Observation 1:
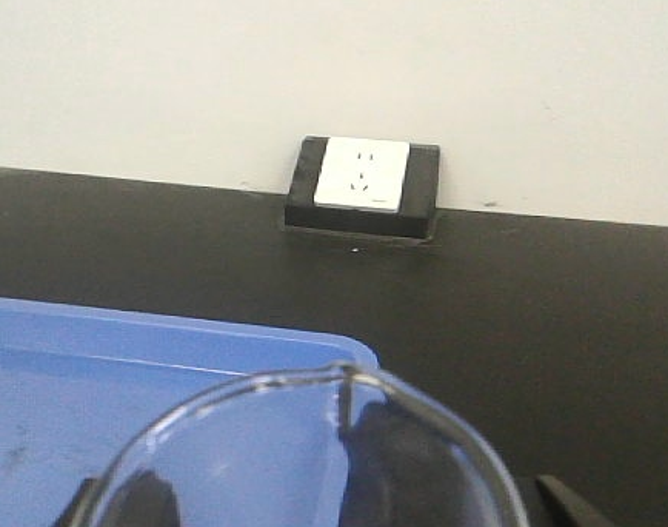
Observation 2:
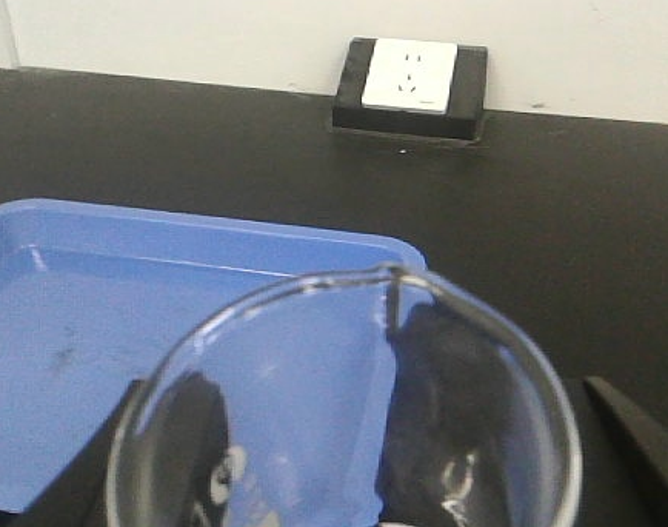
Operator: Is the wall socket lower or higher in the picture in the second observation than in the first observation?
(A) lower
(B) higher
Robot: (B)
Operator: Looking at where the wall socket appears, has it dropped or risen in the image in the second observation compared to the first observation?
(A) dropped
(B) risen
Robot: (B)
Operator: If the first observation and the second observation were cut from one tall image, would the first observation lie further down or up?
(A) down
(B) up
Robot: (B)
